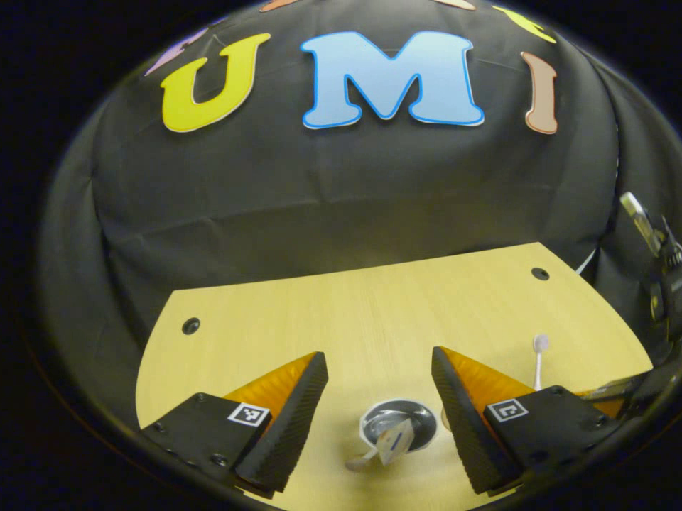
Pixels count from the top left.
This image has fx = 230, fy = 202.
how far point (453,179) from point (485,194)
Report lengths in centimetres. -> 12.0 cm
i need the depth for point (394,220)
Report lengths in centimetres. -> 57.1 cm
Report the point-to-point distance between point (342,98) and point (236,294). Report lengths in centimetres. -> 61.5 cm
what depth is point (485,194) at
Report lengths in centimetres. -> 51.9 cm
